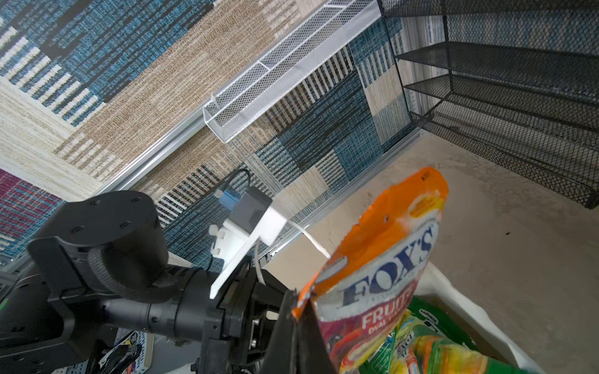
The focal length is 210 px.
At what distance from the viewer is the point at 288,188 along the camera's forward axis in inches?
24.96

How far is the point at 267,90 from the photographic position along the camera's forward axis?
42.3 centimetres

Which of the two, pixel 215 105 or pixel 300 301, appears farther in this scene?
pixel 215 105

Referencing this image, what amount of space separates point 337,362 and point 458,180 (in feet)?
1.715

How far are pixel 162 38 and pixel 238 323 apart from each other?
44.0cm

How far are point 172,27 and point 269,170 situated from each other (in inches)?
13.27

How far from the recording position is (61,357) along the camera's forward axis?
16.5 cm

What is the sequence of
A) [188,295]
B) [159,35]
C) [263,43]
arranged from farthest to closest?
1. [263,43]
2. [159,35]
3. [188,295]

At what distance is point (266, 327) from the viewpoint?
0.645ft

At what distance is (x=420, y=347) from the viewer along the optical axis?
0.220 m

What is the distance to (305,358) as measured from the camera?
6.1 cm

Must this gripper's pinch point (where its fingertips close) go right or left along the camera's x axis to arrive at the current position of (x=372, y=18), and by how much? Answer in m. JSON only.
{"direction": "right", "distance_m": 0.138}

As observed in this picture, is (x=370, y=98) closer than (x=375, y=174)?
Yes

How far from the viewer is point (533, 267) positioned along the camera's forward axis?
0.340 m

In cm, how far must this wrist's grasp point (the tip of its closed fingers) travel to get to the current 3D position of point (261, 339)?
13.0

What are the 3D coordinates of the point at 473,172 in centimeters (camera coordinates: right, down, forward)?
(40.0, -2.6, 47.4)

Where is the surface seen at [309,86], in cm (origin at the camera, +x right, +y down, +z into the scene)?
(3.1, -22.1, 50.4)

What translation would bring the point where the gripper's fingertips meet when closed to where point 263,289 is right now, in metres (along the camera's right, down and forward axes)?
(-0.030, 0.036, 0.094)

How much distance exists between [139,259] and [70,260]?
45 millimetres

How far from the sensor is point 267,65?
0.416 m

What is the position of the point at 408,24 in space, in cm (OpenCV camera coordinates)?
(26.9, -35.7, 49.9)

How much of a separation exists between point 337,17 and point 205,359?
1.717ft

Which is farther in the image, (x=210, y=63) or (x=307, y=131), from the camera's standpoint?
(x=307, y=131)

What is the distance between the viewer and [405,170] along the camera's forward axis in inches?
22.38

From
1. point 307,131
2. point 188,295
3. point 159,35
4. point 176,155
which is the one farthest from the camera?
point 307,131

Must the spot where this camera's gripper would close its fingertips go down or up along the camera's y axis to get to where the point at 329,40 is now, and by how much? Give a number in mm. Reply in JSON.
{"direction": "up", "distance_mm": 315}

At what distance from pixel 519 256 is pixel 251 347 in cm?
45.3
